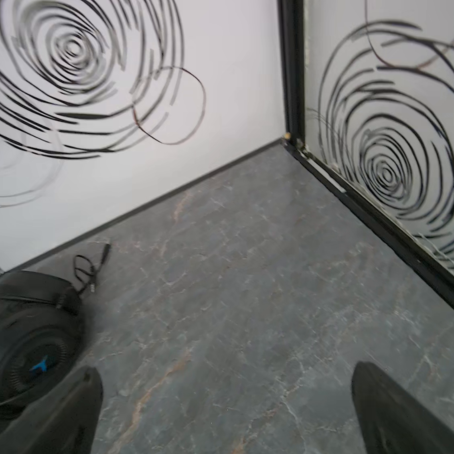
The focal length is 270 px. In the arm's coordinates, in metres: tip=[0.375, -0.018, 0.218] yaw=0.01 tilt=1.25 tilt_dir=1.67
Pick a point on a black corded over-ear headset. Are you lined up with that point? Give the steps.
Black corded over-ear headset: pixel (8, 349)
Spot straight below the gripper: (282, 451)
Gap right in the image ≈ -0.251 m
Gap up in the image ≈ 0.076 m
Image right, in the arm's axes = (cos(yaw), sin(yaw)) = (cos(0.01), sin(0.01)) = (1.000, 0.010)
Image up, in the arm's axes = (-sin(yaw), cos(yaw)) = (-0.010, 1.000)
Move = gap right × image right + gap up × image up = -0.251 × (1.000, 0.010) + 0.076 × (-0.010, 1.000) = (-0.252, 0.073) m
Goal = tip + move = (0.375, -0.018) + (-0.252, 0.073) = (0.123, 0.055) m
Distance to move = √((-0.252)² + 0.073²) = 0.262 m
Lined up (within 0.02 m)? 0.262 ≥ 0.02, so no
